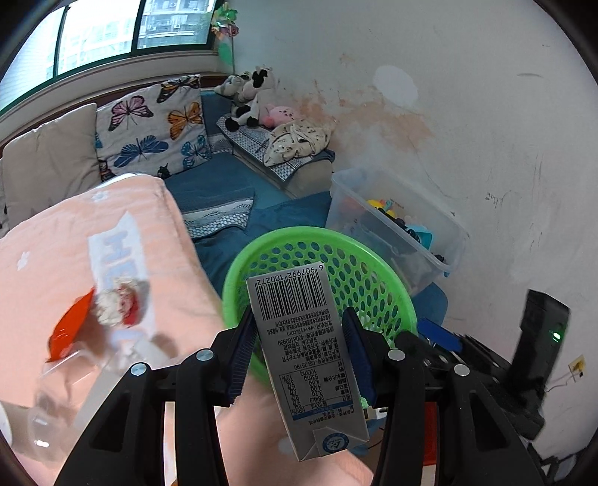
[request] Need to know if pixel (123, 114) is further from the camera than pixel (310, 308).
[reply] yes
[request] What distance is pixel (351, 84) from the camera at? A rough figure will do. Answer in a sentence.
[reply] In camera coordinates, pixel (351, 84) has a depth of 0.74 m.
[request] Let me know the depth of pixel (302, 393). A rough figure will do. Answer in a sentence.
[reply] Measured from the camera, pixel (302, 393) is 0.10 m away.
[request] Of pixel (327, 204) and pixel (227, 421), which is a longer way from the camera? Answer in a sentence.
[reply] Checking pixel (327, 204) against pixel (227, 421), the farther from the camera turns out to be pixel (327, 204).
[request] Let me know the depth of pixel (132, 124). A rough figure will do. Answer in a sentence.
[reply] The estimated depth of pixel (132, 124) from the camera is 0.68 m.
